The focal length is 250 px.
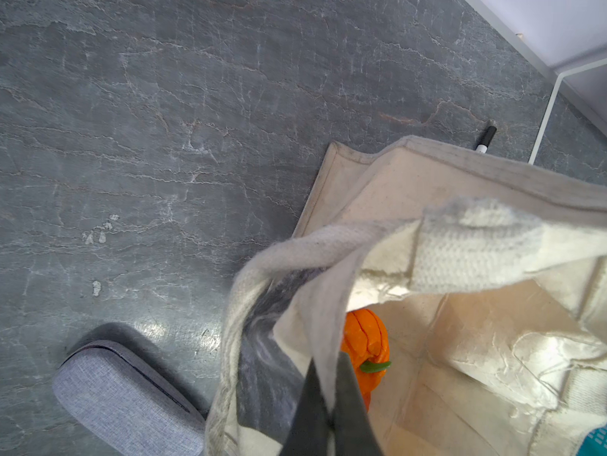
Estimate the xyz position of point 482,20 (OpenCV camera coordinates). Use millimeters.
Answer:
(265, -286, 351)

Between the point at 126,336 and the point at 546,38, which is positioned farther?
the point at 546,38

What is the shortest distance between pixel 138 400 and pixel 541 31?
27.82 inches

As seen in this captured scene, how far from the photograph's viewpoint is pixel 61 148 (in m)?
0.251

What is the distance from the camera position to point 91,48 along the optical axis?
0.807 ft

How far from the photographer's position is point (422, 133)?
348 mm

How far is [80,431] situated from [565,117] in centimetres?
81.6

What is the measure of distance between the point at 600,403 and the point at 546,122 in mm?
426

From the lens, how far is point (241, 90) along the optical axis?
0.282m

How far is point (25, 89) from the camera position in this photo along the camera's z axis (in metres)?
0.239

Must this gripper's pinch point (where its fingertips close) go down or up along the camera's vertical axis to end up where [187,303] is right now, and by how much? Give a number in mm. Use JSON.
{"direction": "down", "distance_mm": 28}

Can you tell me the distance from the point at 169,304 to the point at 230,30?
0.278m

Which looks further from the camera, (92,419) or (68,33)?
(92,419)

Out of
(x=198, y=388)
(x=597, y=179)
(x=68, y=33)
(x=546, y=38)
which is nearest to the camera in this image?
(x=68, y=33)

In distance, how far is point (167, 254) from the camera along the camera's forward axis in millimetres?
285

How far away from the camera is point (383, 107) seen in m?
0.328

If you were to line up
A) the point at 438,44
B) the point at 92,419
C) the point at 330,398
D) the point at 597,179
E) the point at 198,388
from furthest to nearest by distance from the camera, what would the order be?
the point at 597,179, the point at 438,44, the point at 198,388, the point at 92,419, the point at 330,398

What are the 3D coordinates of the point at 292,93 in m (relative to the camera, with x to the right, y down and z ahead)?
(-0.011, -0.145, 0.296)

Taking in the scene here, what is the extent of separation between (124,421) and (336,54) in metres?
0.428

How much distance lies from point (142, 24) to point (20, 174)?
0.166 metres

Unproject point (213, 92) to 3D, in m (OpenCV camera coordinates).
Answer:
(-0.093, -0.133, 0.275)

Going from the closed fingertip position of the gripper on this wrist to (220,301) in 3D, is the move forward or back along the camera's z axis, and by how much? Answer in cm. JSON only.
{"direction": "forward", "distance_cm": 21.1}

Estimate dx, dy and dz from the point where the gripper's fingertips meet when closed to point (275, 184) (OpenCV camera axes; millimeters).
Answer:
(-39, -98, 210)

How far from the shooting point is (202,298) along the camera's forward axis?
0.301m

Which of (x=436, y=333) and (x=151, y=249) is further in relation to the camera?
(x=436, y=333)

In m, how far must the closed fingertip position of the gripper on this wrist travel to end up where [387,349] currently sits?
0.180

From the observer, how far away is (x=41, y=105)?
0.798 ft
